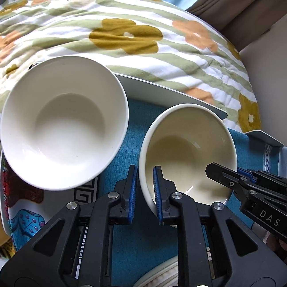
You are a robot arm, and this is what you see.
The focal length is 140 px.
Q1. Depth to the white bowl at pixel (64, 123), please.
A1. Approx. 0.137m.

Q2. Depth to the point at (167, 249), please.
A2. Approx. 0.152m.

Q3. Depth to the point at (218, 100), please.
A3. Approx. 0.516m.

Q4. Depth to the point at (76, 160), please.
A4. Approx. 0.135m.

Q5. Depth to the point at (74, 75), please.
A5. Approx. 0.115m.

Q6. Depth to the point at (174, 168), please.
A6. Approx. 0.159m.

